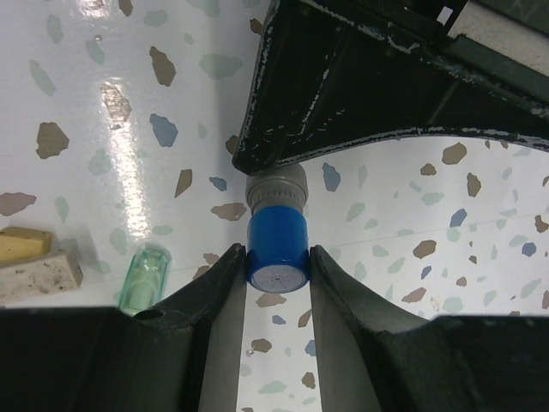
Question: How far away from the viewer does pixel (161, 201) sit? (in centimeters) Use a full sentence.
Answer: Pixel (161, 201) lies at roughly 19.7 cm from the camera.

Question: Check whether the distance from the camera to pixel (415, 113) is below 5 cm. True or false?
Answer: False

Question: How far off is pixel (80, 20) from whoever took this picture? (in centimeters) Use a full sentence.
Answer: Pixel (80, 20) has a depth from the camera of 15.9 cm.

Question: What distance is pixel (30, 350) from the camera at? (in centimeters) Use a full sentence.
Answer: The estimated depth of pixel (30, 350) from the camera is 3.2 cm.

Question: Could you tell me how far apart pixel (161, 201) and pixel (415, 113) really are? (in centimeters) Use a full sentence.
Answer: The distance from pixel (161, 201) to pixel (415, 113) is 14.5 cm.

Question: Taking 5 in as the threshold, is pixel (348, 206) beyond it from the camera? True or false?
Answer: True

